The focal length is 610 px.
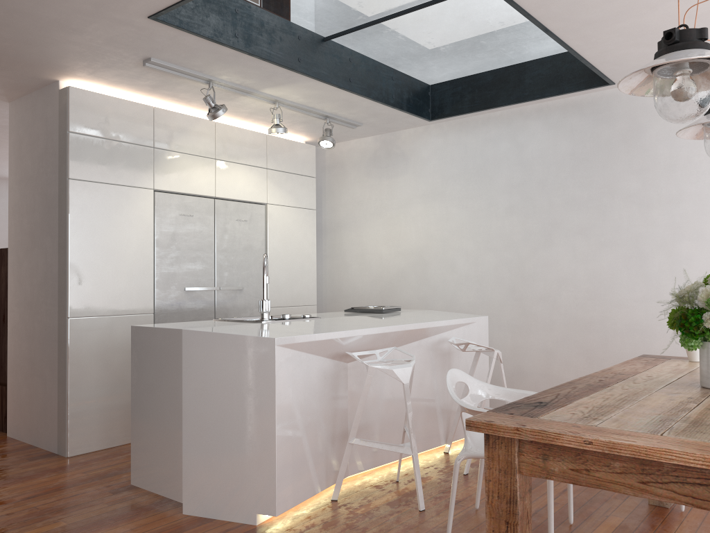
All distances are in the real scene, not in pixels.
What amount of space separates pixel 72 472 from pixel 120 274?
1.34 metres

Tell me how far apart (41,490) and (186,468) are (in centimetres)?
100

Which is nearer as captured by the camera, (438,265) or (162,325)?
(162,325)

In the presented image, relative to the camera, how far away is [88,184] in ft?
13.6

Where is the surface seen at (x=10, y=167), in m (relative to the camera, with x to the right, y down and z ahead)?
(-2.60, -0.74, 4.63)

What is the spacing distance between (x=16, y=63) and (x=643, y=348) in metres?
4.53

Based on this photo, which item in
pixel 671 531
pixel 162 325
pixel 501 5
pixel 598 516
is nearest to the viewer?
pixel 671 531

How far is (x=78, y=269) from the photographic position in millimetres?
4090

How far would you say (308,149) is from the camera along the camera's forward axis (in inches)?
230

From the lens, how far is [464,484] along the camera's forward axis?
341 cm

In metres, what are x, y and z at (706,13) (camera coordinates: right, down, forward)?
(1.83, -1.31, 3.20)

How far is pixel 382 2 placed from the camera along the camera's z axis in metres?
3.70

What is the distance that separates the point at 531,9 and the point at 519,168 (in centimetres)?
188

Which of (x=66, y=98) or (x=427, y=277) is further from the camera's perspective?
(x=427, y=277)

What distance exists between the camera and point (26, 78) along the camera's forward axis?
410cm

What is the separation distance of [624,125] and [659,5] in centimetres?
137

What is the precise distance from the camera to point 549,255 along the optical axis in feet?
15.5

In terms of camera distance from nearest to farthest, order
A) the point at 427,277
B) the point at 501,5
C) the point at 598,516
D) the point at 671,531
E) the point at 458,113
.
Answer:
the point at 671,531 < the point at 598,516 < the point at 501,5 < the point at 458,113 < the point at 427,277

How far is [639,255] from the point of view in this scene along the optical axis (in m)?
4.31

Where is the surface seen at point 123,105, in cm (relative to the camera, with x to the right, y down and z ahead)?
(-165, -114, 437)

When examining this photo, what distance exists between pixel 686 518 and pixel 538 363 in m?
1.92

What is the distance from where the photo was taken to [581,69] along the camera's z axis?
14.6 feet

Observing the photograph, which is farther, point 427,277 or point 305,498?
point 427,277
